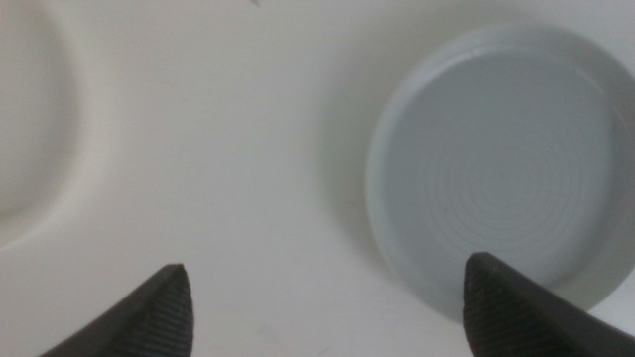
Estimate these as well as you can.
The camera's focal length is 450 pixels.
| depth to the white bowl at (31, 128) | 270 millimeters. |
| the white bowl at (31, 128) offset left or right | Left by 175 millimeters. |
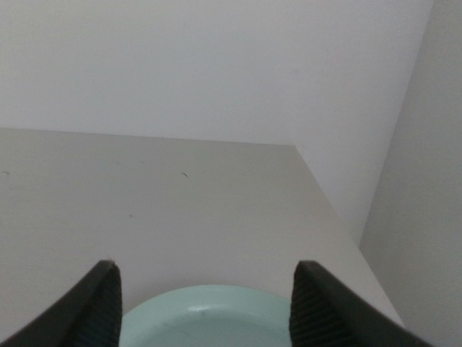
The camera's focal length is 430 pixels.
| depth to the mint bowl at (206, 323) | 326 millimeters. |
